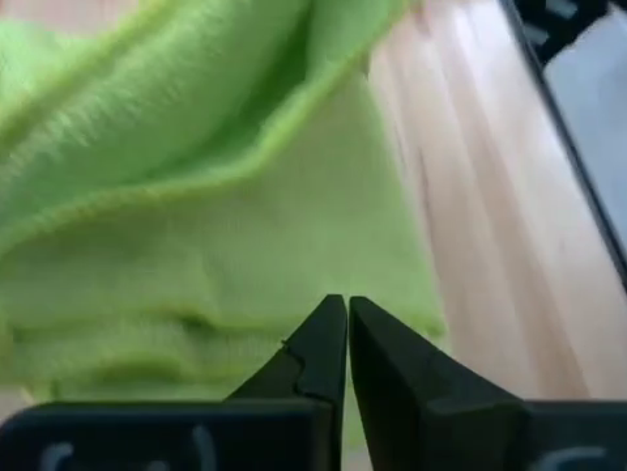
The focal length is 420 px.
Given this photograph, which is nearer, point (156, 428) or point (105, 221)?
point (156, 428)

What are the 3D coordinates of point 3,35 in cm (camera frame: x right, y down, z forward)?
(-10.2, -6.5, 13.7)

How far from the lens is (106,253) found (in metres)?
0.114

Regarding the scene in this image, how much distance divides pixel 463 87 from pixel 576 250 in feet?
0.389

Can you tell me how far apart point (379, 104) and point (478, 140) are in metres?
0.069

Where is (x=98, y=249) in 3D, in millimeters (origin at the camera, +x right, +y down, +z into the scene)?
(-58, 4, 113)

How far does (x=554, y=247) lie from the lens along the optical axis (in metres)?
0.231

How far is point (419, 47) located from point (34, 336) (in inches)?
10.04

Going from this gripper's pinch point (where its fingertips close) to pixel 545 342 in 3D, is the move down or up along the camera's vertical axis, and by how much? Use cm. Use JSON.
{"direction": "down", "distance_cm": 2.9}

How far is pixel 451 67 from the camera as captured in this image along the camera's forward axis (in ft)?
0.890

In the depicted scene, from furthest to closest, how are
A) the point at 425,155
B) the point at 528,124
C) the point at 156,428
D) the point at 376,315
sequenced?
the point at 528,124
the point at 425,155
the point at 376,315
the point at 156,428

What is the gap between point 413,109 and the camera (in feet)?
0.758

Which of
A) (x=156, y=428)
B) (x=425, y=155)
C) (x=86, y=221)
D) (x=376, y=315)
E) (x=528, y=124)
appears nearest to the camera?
(x=156, y=428)

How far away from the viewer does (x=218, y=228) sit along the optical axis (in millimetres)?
138

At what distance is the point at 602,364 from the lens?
0.206m

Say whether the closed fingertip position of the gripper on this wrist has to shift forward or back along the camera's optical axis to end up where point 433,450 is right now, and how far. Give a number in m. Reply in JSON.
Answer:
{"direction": "back", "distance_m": 0.056}

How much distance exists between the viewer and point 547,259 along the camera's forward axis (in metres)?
0.224

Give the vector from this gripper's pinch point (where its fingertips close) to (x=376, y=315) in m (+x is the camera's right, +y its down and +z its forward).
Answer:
(0.005, -0.003, -0.019)

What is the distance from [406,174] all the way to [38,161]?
0.501 feet

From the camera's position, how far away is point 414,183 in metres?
0.204

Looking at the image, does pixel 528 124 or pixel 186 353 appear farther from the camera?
pixel 528 124

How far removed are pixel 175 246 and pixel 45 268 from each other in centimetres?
3.5

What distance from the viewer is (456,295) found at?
0.601ft

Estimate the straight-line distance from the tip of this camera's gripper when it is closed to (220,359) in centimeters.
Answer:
4.1

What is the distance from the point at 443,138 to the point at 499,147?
47mm

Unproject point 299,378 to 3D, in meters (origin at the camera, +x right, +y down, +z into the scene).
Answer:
(-0.002, 0.022, 0.063)
